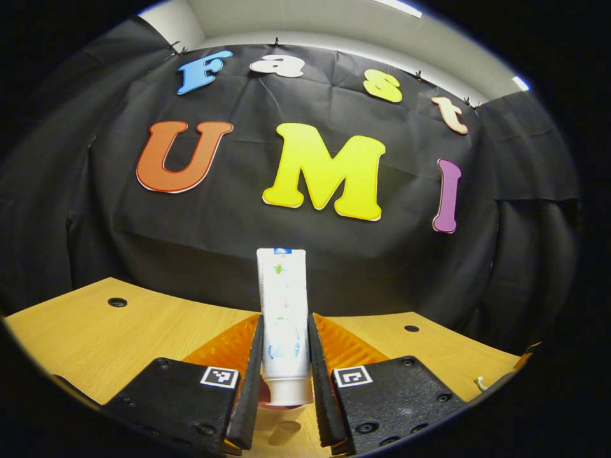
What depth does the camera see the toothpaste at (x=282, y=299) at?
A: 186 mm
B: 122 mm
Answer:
B: 122 mm
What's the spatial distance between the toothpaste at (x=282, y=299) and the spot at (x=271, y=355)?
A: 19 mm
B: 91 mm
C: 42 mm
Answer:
C: 42 mm
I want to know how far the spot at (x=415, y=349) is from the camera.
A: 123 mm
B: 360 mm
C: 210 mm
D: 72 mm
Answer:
B: 360 mm
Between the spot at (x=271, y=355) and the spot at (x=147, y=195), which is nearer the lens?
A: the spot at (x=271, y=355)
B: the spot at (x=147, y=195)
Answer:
A: the spot at (x=271, y=355)
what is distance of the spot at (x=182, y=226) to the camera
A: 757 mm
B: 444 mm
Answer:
B: 444 mm
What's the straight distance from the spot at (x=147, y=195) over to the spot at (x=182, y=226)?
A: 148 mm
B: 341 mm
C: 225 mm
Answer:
A: 148 mm
